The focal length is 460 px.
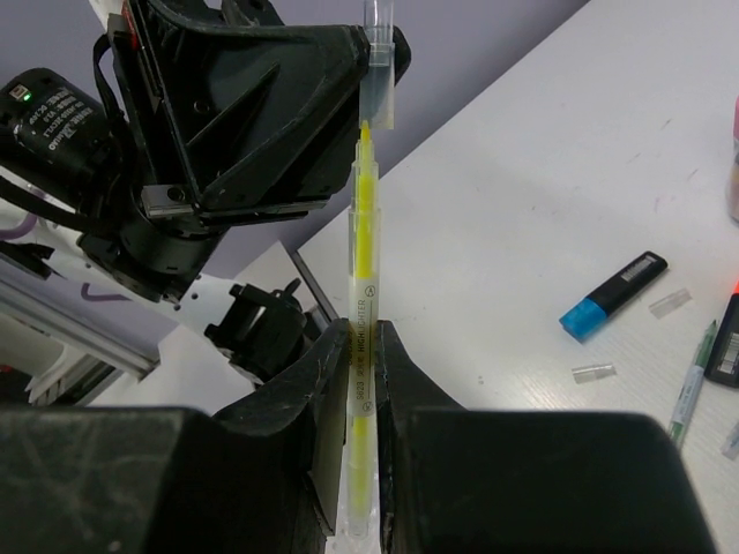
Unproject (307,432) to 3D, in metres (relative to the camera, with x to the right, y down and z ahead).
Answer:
(-0.010, 0.021, 0.060)

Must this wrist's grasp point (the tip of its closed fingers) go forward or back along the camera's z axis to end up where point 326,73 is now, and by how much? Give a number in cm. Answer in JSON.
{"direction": "back", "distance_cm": 2.0}

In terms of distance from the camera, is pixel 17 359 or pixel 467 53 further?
pixel 17 359

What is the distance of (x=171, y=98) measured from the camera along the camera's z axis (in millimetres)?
168

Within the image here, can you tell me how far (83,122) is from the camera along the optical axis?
22.3cm

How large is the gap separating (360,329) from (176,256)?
0.542 ft

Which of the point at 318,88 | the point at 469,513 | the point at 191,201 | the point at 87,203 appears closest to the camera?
the point at 469,513

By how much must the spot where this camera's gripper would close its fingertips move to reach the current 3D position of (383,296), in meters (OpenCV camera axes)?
(0.011, 0.009, 0.416)

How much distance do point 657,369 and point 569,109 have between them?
38.0 cm

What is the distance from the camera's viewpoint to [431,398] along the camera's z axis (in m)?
0.083

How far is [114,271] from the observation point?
0.287 meters

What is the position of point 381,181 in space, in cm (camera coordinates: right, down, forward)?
(0.3, -14.5, 71.8)

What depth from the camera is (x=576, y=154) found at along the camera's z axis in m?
0.542

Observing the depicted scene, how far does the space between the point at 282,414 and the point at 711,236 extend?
456 millimetres

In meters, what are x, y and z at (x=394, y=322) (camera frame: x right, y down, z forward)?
(0.017, 0.057, 0.533)

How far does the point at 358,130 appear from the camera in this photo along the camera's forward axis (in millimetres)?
147

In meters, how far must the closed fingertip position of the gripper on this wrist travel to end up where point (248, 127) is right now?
0.081

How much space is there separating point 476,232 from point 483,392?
20.5 cm

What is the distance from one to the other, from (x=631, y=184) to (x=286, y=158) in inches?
17.64

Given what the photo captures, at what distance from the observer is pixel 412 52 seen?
699 millimetres

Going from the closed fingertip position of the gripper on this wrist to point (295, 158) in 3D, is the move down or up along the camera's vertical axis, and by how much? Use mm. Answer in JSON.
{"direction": "up", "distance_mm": 57}

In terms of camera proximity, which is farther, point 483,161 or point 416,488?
point 483,161

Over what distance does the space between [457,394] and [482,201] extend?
0.842ft

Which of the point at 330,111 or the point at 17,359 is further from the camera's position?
the point at 17,359

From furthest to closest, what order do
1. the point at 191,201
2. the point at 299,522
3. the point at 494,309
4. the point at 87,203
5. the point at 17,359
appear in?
the point at 17,359 > the point at 494,309 > the point at 87,203 > the point at 191,201 > the point at 299,522

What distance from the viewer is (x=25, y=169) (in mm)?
221

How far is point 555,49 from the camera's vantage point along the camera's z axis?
695 mm
